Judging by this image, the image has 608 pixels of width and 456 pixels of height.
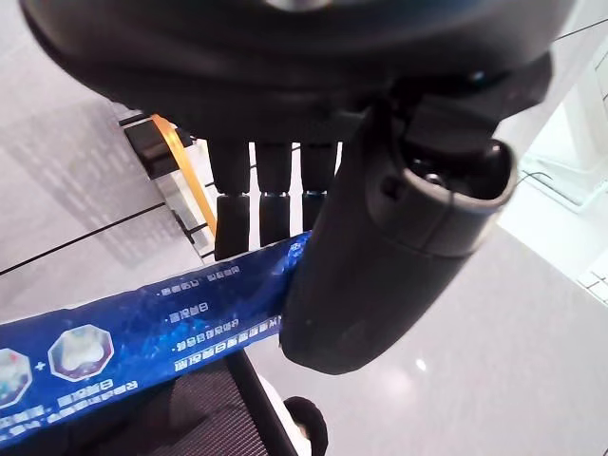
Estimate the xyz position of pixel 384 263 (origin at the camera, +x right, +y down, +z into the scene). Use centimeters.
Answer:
(1.6, 0.5, 5.9)

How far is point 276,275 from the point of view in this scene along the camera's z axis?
0.11 m

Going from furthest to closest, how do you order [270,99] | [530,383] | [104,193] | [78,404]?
1. [530,383]
2. [104,193]
3. [78,404]
4. [270,99]

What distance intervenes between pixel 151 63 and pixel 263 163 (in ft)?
0.26

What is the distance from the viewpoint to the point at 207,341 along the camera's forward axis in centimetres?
9.5

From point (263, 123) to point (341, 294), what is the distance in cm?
4.4

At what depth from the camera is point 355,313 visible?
71 millimetres

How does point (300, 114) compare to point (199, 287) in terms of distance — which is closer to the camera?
point (300, 114)

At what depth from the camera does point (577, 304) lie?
44.60 inches

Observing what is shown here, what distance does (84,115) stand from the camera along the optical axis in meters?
0.33

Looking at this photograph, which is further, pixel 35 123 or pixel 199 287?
pixel 35 123

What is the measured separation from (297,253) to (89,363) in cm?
7.4

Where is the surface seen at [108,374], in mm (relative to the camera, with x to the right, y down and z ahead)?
(-56, 39, 82)

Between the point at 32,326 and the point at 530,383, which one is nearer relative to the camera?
the point at 32,326

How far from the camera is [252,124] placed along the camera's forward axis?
0.218 ft

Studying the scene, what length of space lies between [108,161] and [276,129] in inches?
15.99

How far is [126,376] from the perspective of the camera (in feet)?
0.28

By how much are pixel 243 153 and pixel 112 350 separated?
83 millimetres

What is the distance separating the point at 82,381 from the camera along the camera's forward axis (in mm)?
78

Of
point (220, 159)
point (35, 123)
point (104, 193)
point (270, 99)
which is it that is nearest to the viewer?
point (270, 99)

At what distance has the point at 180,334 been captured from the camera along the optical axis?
0.09 meters

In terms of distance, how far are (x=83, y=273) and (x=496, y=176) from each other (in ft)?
1.88

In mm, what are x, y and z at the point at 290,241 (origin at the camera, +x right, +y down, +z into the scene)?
(-6, 2, 120)
